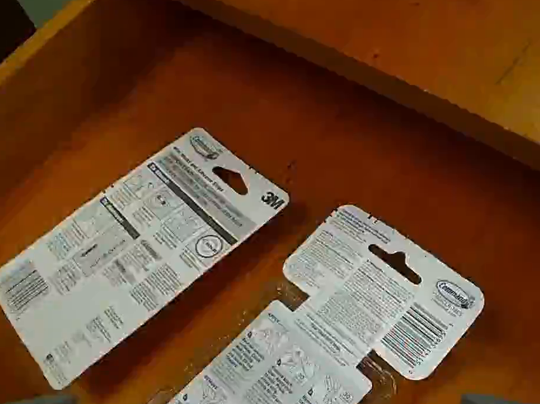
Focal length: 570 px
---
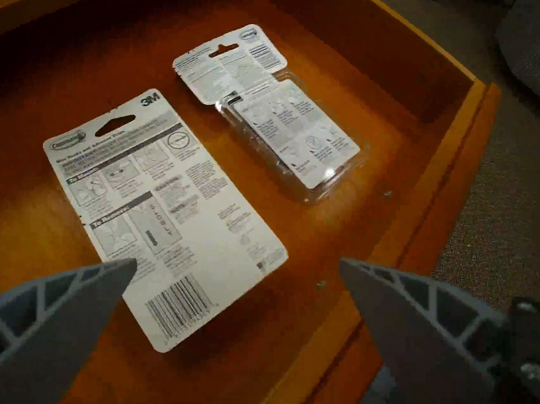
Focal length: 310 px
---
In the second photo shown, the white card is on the left.
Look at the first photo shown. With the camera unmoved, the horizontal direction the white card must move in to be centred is right.
